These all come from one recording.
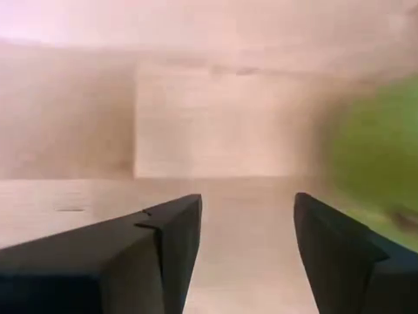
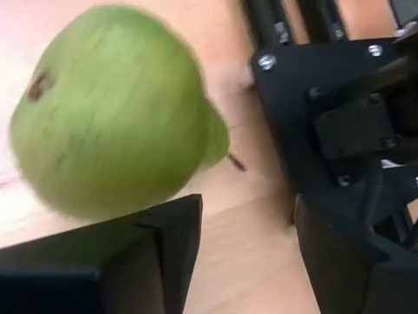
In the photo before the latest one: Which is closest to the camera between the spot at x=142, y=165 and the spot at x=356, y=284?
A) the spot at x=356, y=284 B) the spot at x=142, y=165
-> A) the spot at x=356, y=284
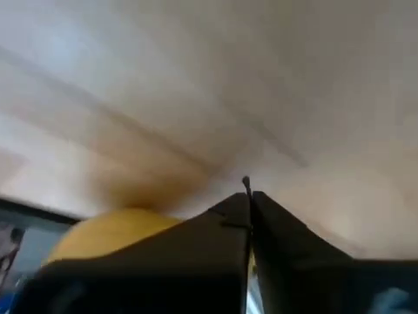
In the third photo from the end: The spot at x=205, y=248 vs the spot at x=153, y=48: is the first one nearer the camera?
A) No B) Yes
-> A) No
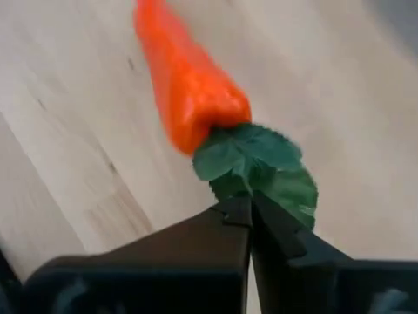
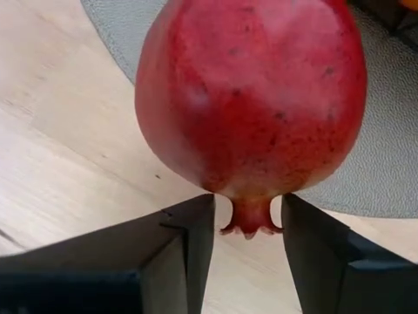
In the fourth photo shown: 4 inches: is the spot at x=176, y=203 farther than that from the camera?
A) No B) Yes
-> B) Yes
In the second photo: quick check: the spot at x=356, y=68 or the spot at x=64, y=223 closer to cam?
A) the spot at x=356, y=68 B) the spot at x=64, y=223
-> B) the spot at x=64, y=223
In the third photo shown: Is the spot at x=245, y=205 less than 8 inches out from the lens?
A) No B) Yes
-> B) Yes
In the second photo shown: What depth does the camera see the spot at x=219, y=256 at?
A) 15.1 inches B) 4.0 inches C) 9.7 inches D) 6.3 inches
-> D) 6.3 inches
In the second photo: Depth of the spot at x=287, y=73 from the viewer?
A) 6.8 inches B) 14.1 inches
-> A) 6.8 inches
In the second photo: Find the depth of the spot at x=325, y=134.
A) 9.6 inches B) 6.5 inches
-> B) 6.5 inches
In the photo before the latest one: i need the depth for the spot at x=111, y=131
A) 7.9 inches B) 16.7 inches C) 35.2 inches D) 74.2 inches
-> A) 7.9 inches
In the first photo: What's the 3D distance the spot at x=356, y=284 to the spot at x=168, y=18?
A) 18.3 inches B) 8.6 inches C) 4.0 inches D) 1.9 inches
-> C) 4.0 inches
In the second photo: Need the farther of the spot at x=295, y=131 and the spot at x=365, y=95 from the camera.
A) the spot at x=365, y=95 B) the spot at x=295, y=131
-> B) the spot at x=295, y=131
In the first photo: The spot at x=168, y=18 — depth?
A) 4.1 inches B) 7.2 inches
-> A) 4.1 inches
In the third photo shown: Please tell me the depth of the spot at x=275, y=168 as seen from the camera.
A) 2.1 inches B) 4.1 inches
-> B) 4.1 inches
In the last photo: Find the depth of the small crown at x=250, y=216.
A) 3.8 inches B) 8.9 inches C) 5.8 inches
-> A) 3.8 inches
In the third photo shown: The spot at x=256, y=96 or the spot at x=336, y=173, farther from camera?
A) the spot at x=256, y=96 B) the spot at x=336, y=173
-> B) the spot at x=336, y=173
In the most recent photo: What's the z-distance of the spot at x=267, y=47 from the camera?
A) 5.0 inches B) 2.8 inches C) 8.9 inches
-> B) 2.8 inches
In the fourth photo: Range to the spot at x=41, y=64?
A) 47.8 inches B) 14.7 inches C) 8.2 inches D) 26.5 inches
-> C) 8.2 inches
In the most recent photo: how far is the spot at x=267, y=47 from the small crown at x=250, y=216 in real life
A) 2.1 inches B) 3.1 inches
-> A) 2.1 inches
